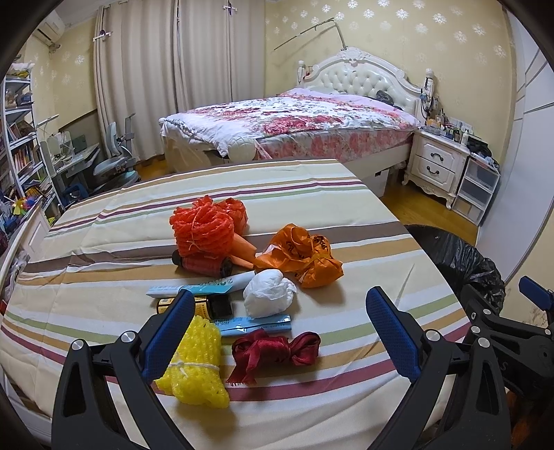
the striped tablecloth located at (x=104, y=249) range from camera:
25 centimetres
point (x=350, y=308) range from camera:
18 centimetres
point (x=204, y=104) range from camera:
242 centimetres
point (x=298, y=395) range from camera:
13 centimetres
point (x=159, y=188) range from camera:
40 centimetres
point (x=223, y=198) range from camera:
35 centimetres
